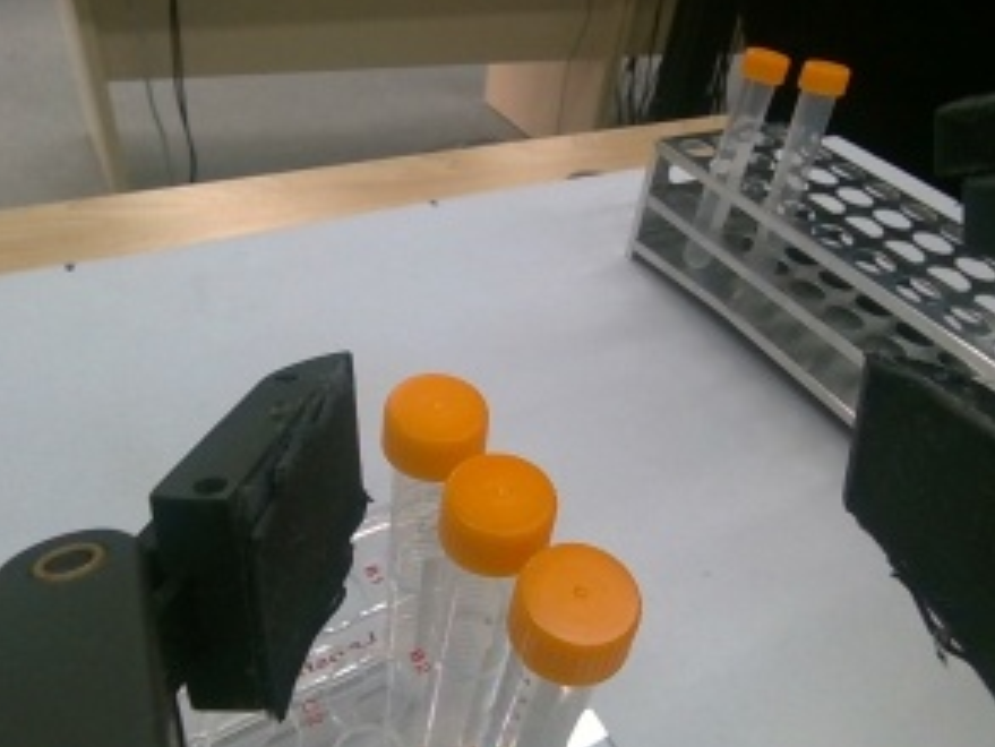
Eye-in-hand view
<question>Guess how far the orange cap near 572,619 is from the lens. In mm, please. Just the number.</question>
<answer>114</answer>
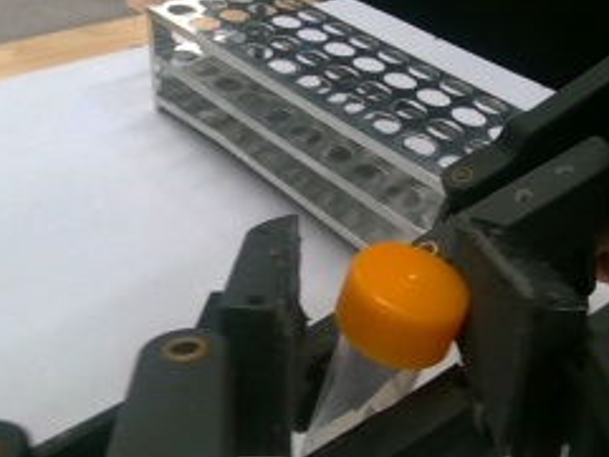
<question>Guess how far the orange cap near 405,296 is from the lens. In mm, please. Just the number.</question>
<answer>83</answer>
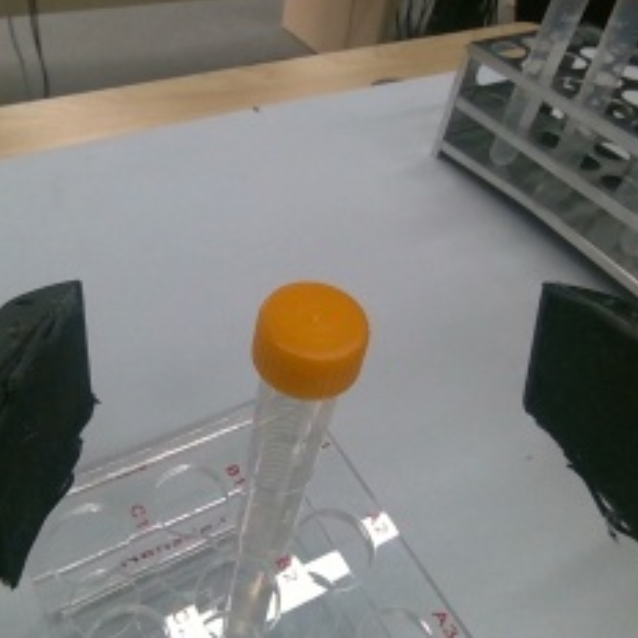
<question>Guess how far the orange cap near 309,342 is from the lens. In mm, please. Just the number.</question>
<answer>105</answer>
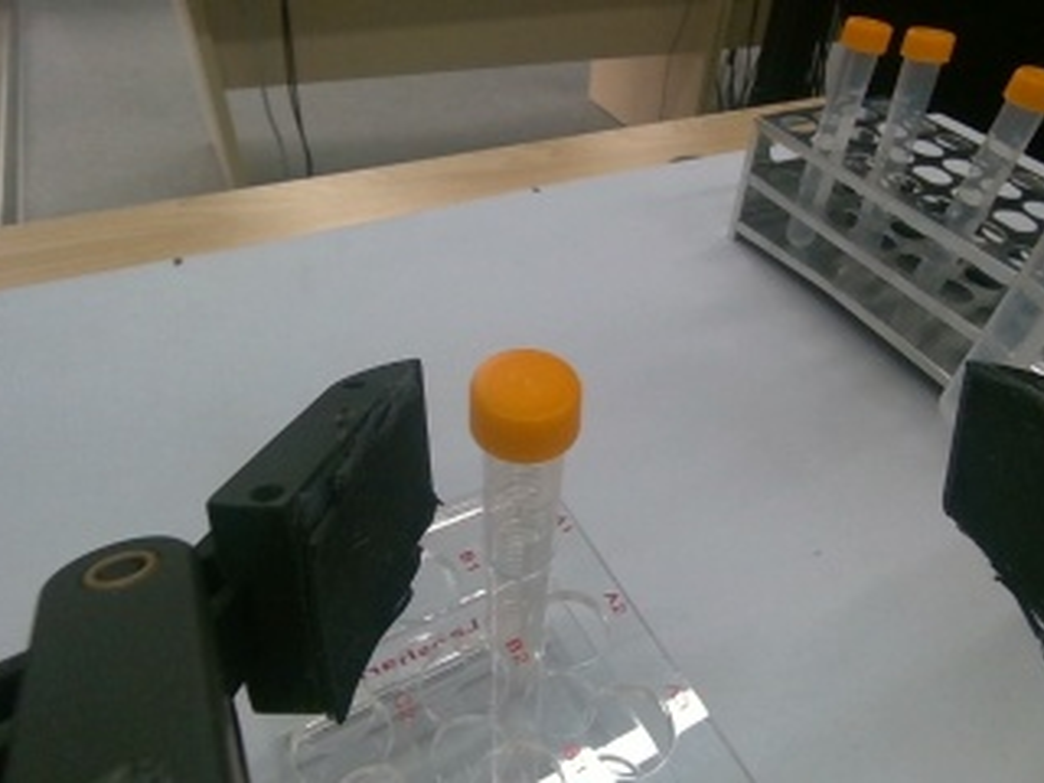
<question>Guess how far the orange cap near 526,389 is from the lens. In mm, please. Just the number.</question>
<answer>129</answer>
